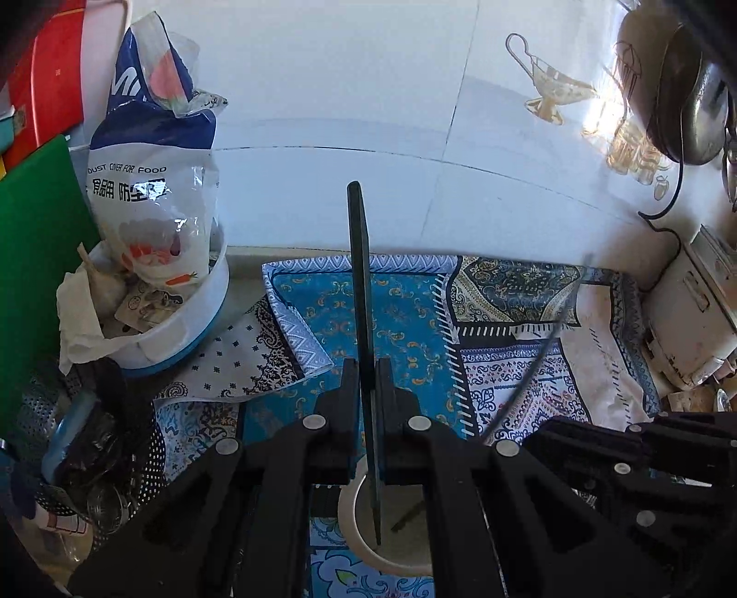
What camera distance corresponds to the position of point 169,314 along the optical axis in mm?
208

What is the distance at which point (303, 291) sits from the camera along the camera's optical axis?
1.120 feet

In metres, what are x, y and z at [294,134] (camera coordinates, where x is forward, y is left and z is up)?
(0.231, 0.072, 0.154)

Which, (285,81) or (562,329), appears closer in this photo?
(285,81)

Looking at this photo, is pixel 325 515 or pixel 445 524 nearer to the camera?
pixel 445 524

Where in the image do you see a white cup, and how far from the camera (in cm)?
[352, 520], 11.9 cm

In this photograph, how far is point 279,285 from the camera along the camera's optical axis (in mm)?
328

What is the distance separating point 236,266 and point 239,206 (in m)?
0.078

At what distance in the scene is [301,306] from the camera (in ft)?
1.085

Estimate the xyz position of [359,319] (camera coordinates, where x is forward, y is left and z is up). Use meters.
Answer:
(0.129, 0.004, -0.011)

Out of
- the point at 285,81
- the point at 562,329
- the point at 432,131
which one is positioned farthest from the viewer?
the point at 562,329

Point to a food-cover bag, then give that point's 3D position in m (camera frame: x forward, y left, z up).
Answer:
[151,184], at (0.143, 0.152, 0.079)

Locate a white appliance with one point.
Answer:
[691,313]

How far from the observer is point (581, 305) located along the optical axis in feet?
1.271

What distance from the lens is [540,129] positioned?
220mm

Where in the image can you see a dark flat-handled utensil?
(359, 276)

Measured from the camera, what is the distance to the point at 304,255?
0.327m

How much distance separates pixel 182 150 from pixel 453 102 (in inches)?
9.09

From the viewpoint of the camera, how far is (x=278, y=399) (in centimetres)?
25.2

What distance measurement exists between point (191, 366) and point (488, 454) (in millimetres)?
254

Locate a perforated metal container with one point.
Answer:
(92,437)

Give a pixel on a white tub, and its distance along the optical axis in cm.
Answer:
(184,330), 18.8 cm

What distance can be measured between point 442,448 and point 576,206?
372mm
